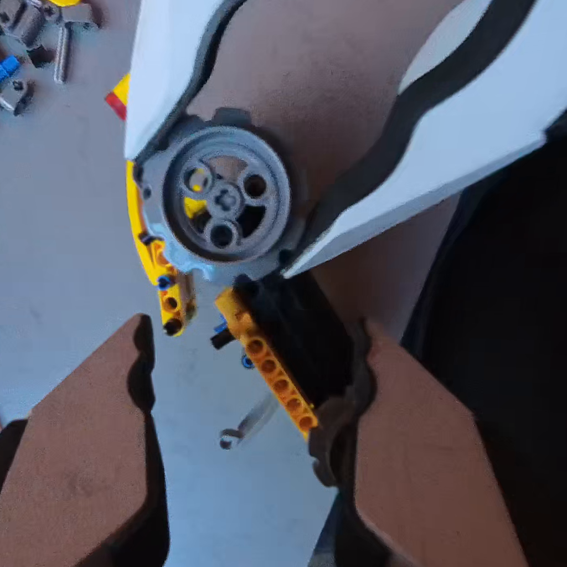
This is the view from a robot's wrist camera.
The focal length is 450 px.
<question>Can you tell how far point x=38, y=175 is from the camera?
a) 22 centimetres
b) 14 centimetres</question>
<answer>a</answer>
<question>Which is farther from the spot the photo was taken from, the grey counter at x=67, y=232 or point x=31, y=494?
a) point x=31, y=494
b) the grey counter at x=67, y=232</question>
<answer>b</answer>
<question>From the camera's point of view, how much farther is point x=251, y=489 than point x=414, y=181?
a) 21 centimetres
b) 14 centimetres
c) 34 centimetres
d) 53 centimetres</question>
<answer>b</answer>
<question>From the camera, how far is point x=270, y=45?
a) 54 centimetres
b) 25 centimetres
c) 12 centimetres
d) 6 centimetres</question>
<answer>b</answer>
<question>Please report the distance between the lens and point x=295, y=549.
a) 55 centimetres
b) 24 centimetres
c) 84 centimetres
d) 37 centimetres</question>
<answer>b</answer>
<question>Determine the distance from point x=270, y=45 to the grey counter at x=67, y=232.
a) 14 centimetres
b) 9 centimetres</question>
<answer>a</answer>
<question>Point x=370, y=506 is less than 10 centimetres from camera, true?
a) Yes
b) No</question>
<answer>a</answer>
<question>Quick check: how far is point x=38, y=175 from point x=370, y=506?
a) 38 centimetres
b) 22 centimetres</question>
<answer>b</answer>
